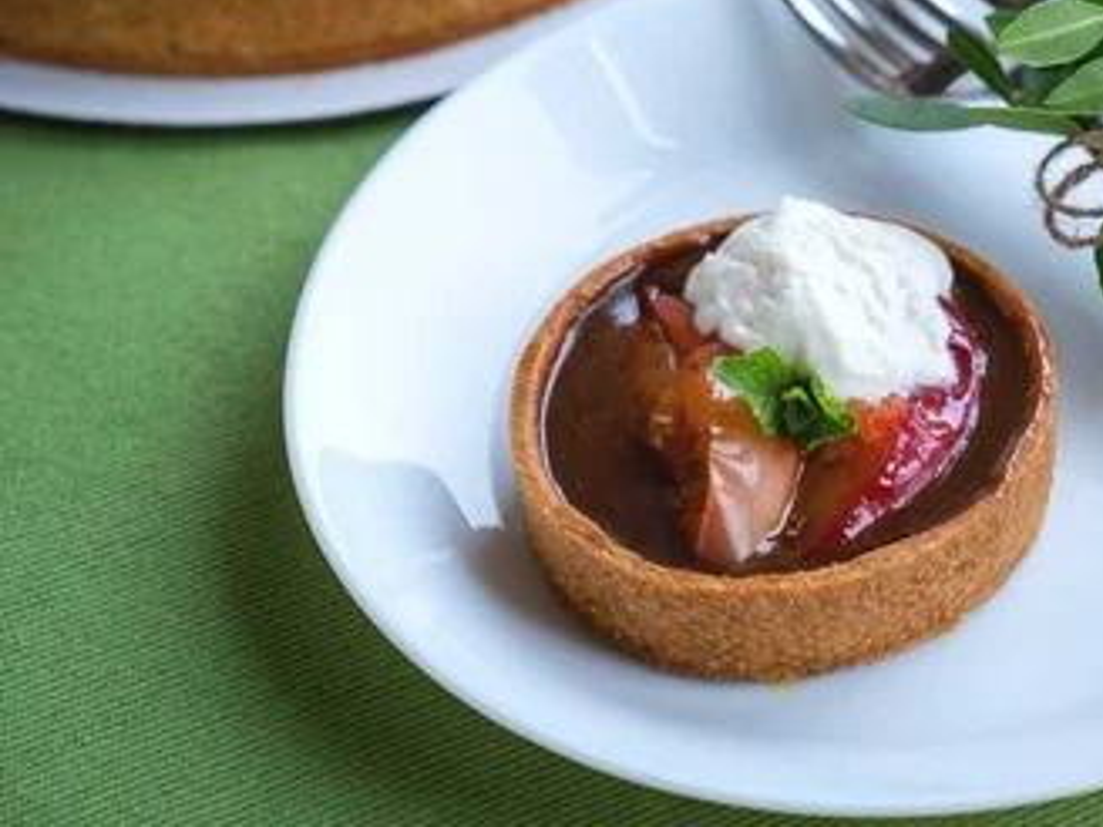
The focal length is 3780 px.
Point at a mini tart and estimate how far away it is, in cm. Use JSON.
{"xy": [781, 600], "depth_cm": 59.5}
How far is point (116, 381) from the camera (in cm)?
69.1
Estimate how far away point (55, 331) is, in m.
0.702
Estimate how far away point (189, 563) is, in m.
0.651
